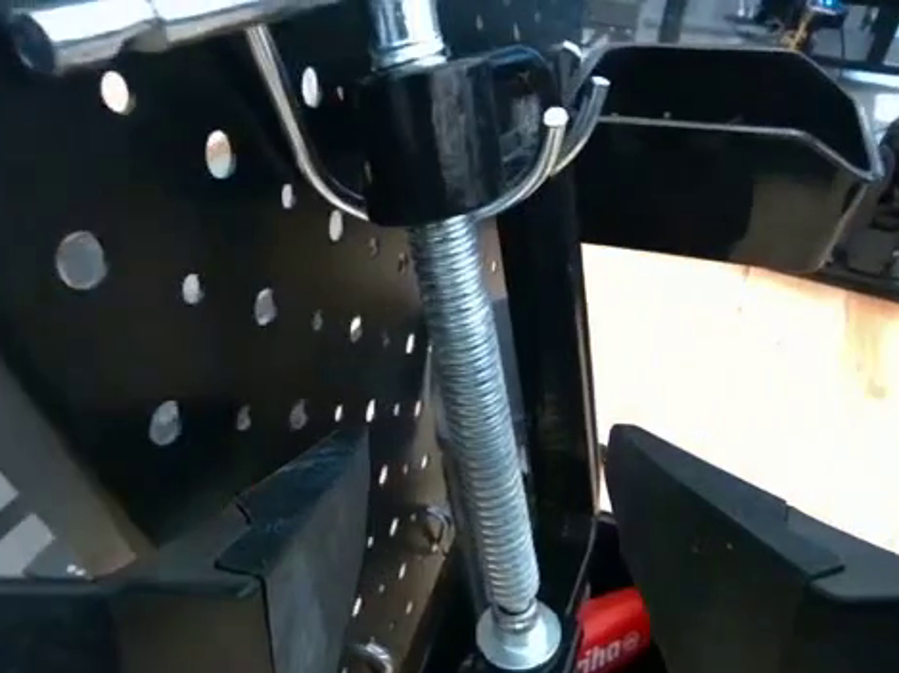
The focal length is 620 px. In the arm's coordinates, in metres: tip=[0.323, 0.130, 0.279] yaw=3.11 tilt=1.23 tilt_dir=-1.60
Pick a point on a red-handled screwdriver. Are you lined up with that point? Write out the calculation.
Red-handled screwdriver: at (599, 626)
Where the gripper would land if lowered vertically: (495, 492)
Gap right in the image ≈ 0.039 m
Gap up in the image ≈ 0.026 m (measured in the arm's xy plane; from this camera angle, the point appears below the landing spot)
Image right, in the arm's axes = (cos(yaw), sin(yaw)) = (cos(3.11), sin(3.11)) = (-1.000, 0.032)
Image up, in the arm's axes = (-sin(yaw), cos(yaw)) = (-0.032, -1.000)
Move = gap right · image right + gap up · image up = 0.039 · (-1.000, 0.032) + 0.026 · (-0.032, -1.000) = (-0.040, -0.025) m
Target = tip + move = (0.323, 0.130) + (-0.040, -0.025) = (0.283, 0.105) m
Distance to move = √((-0.040)² + (-0.025)²) = 0.047 m
Lined up (within 0.02 m)? 0.047 ≥ 0.02, so no
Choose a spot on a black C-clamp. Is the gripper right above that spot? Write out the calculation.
Black C-clamp: at (455, 135)
Where the gripper would land if lowered vertically: (495, 492)
Gap right in the image ≈ -0.007 m
Gap up in the image ≈ 0.020 m
Image right, in the arm's axes = (cos(yaw), sin(yaw)) = (cos(3.11), sin(3.11)) = (-1.000, 0.032)
Image up, in the arm's axes = (-sin(yaw), cos(yaw)) = (-0.032, -1.000)
Move = gap right · image right + gap up · image up = -0.007 · (-1.000, 0.032) + 0.020 · (-0.032, -1.000) = (0.006, -0.020) m
Target = tip + move = (0.323, 0.130) + (0.006, -0.020) = (0.329, 0.110) m
Distance to move = √(0.006² + (-0.020)²) = 0.021 m
Lined up (within 0.02 m)? 0.021 ≥ 0.02, so no
